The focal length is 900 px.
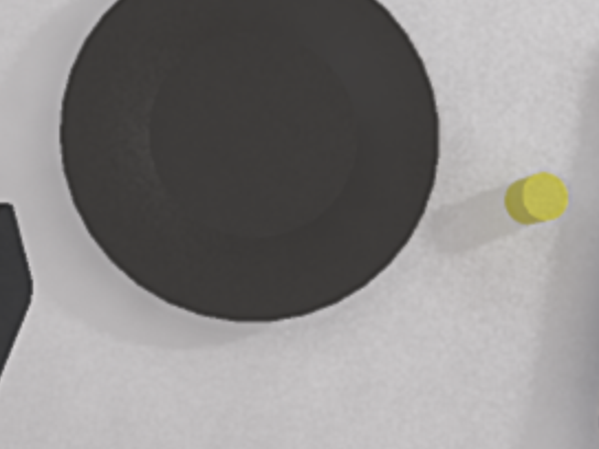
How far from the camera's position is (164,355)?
1.310 ft

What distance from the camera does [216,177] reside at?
1.329 ft

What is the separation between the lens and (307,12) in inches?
16.21

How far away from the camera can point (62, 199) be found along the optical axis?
0.398 metres

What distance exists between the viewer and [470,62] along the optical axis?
1.421 ft

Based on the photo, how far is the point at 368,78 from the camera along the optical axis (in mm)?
415

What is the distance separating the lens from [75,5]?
406mm
